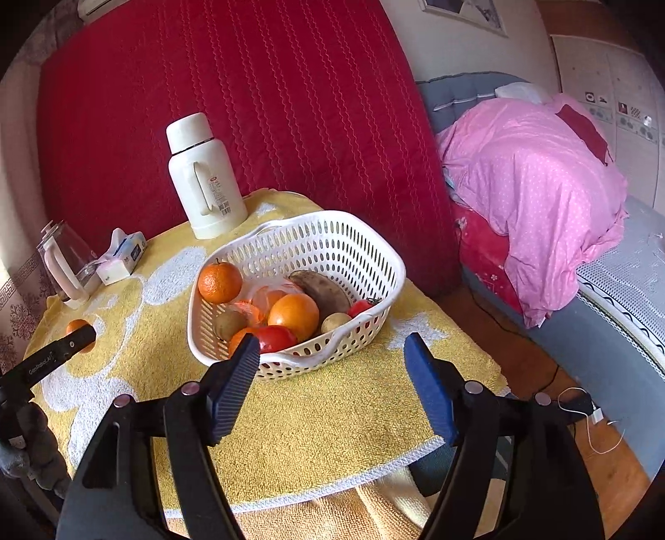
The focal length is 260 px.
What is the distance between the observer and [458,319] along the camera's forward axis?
1040 millimetres

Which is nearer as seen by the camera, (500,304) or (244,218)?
(244,218)

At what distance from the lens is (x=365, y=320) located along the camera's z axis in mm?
144

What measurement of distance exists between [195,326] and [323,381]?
10.8 cm

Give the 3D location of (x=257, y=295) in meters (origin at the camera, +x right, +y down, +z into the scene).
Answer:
(-0.058, 0.018, 0.200)

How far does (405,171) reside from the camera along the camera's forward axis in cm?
95.5

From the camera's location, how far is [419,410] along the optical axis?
155 mm

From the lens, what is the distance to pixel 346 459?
0.133 m

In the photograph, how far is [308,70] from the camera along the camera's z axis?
0.753m

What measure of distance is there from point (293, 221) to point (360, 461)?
9.15 inches

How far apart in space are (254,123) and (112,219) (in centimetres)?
65.8

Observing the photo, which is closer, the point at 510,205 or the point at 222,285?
the point at 222,285

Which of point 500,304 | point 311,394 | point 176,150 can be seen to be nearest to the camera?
point 311,394

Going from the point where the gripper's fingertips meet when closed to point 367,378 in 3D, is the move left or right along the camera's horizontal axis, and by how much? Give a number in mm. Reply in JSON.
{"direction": "right", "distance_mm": 28}

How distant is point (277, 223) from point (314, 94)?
2.643 feet

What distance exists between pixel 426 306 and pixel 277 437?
0.180 metres

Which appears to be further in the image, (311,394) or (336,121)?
(336,121)

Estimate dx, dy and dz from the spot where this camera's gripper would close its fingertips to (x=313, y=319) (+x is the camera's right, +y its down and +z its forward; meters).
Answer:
(-0.013, -0.001, 0.062)

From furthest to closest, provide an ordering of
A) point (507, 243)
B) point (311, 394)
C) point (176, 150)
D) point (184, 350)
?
point (507, 243), point (176, 150), point (184, 350), point (311, 394)

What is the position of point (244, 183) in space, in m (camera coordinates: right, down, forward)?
(-0.299, -0.316, 0.831)

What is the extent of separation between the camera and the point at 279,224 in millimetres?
273

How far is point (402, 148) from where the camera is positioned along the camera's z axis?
3.040ft

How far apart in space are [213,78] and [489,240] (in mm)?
1275

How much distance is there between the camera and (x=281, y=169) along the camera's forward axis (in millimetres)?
851

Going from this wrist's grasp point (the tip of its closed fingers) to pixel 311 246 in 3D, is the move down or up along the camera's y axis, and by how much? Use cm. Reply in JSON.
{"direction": "up", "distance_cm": 6.5}

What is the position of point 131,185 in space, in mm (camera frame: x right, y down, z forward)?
(-736, -323, 698)

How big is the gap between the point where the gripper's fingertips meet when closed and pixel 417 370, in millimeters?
49
